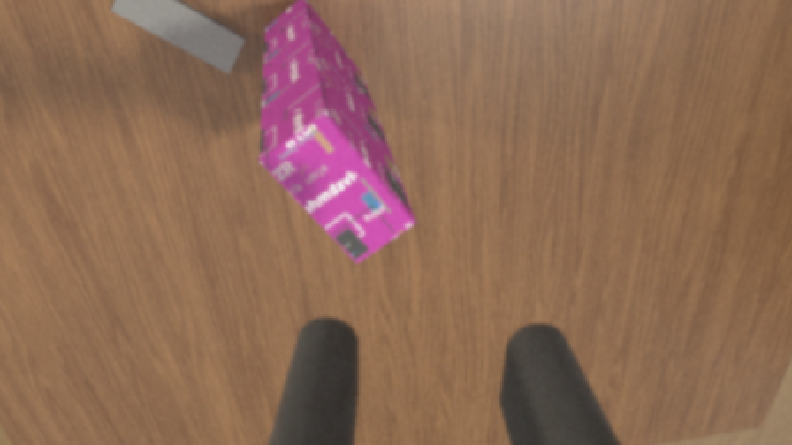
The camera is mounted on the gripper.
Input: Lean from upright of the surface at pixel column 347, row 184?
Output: 90°
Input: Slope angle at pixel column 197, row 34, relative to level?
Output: 0°
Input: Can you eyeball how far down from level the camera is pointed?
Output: 58°
